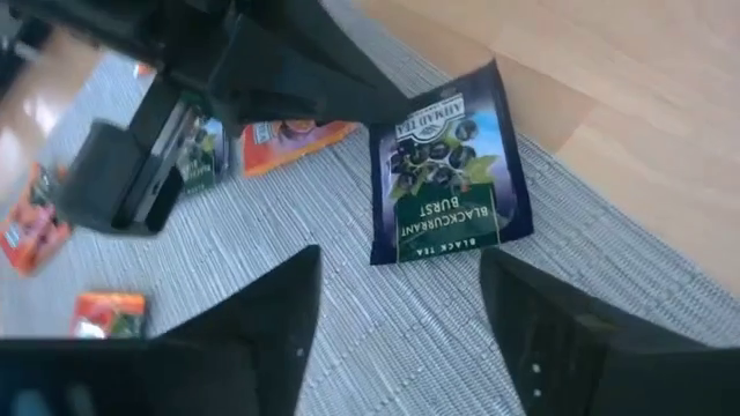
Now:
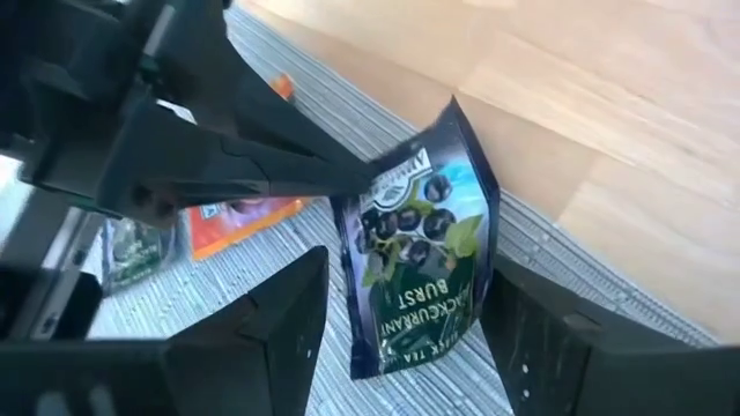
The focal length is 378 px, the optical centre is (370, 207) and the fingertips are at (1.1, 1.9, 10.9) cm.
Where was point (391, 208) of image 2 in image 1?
[426, 141]
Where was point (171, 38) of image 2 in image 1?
out of view
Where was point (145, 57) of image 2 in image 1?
out of view
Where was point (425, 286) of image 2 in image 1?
[442, 201]
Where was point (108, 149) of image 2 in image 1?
[218, 55]
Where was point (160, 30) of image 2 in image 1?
out of view
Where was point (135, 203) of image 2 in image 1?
[231, 101]
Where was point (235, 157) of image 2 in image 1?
[308, 76]
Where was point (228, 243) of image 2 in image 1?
[276, 165]
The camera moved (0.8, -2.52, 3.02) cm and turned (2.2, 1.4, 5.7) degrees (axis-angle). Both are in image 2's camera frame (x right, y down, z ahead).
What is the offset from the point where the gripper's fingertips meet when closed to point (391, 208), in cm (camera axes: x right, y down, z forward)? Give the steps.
Match in image 1: (426, 141)
Lens distortion: small
Without the rotation = (426, 141) rotated by (-2.2, -1.4, -5.7) degrees = (410, 151)
Parallax in y = 151 - 208 = -57 px
Pixels from centre = 151 - 207 = -56 px
Depth = (focal length * move down - pixels from centre * move ahead) / parallax = (378 * (-2.52) - (-56) * 3.02) / (-57) = (-952.56 - (-169.12)) / (-57) = -783.44 / (-57) = 13.7 cm
Right of the camera = (x - centre x) * depth / focal length = (391 - 370) * 13.7 / 378 = 0.8 cm
Down from the camera = (y - centre y) * depth / focal length = (208 - 207) * 13.7 / 378 = 0.0 cm
Offset = (right, down, depth) - fingertips = (0.8, 0.0, 13.7) - (1.1, 1.9, 10.9) = (-0.3, -1.9, 2.8) cm
If I closed now, would that point be between the fingertips? no
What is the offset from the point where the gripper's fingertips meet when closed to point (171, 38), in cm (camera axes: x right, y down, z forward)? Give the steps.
Match in image 1: out of view, so can't triangulate
Estimated depth ≈ 10.8 cm
Right of the camera = (x - centre x) * depth / focal length = (171 - 370) * 10.8 / 378 = -5.7 cm
Down from the camera = (y - centre y) * depth / focal length = (38 - 207) * 10.8 / 378 = -4.8 cm
Offset = (right, down, depth) - fingertips = (-5.7, -4.8, 10.8) - (1.1, 1.9, 10.9) = (-6.8, -6.7, -0.1) cm
If I closed now, would that point be between the fingertips? no
